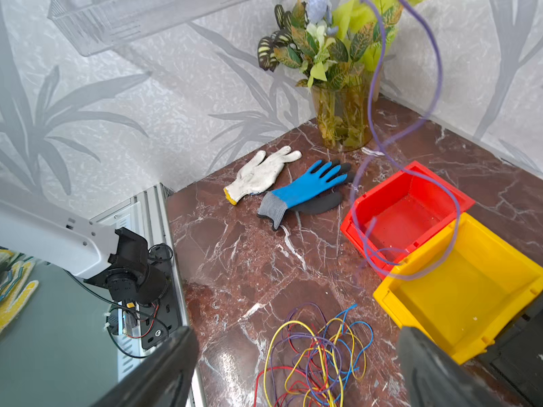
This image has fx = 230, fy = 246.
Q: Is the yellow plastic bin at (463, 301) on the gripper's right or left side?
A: right
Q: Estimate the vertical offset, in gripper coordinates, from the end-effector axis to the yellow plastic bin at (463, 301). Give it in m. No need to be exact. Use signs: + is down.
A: 0.19
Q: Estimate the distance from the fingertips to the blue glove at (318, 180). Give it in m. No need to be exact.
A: 0.44
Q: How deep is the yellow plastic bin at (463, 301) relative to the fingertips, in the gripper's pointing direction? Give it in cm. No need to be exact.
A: 19
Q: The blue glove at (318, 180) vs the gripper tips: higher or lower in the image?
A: higher
